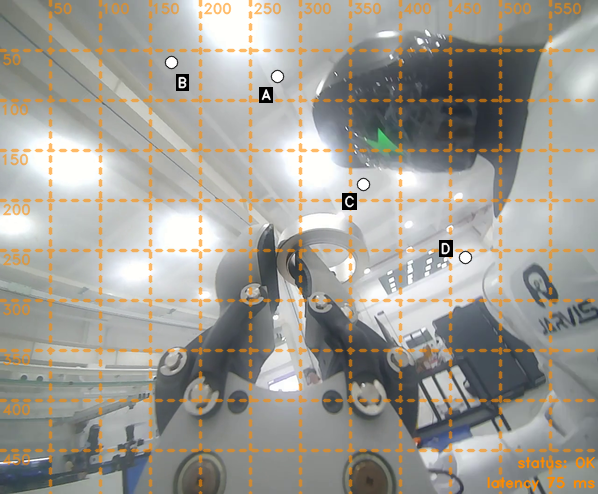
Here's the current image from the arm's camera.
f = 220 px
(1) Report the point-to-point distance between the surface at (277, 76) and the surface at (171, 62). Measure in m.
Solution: 1.76
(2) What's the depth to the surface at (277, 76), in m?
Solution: 3.79
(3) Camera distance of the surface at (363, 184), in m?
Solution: 5.80
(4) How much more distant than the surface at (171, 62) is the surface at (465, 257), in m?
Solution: 3.24
